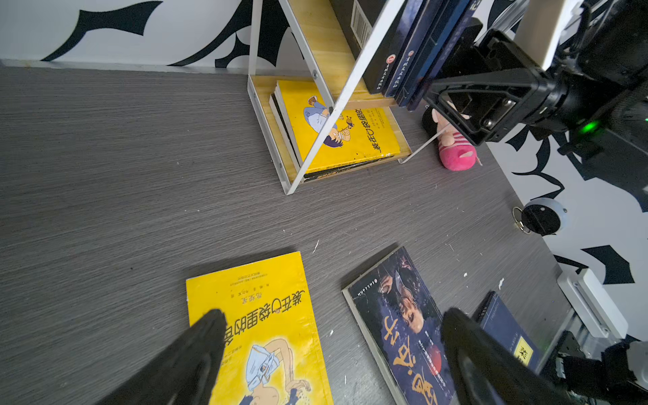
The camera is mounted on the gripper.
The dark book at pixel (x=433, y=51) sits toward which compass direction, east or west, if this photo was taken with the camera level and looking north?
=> east
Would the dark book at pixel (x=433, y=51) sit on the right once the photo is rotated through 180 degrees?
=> no
